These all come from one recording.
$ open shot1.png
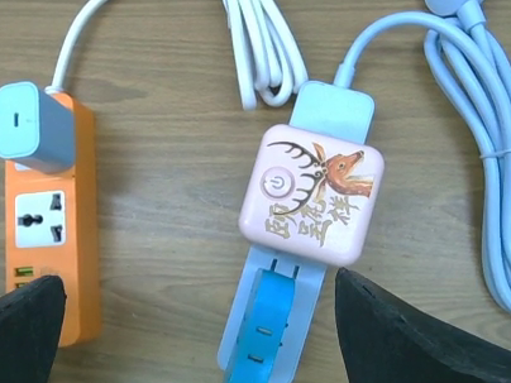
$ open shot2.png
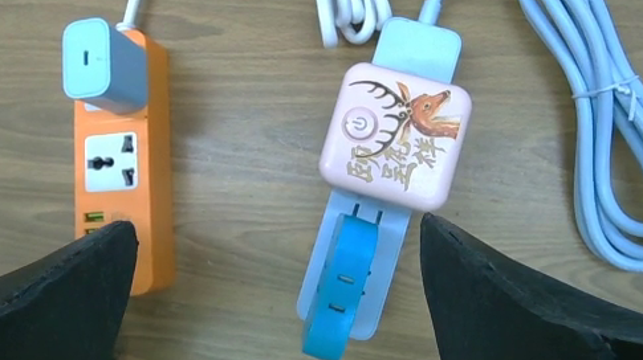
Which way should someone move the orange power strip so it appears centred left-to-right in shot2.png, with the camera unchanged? right
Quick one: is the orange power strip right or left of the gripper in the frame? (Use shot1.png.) left
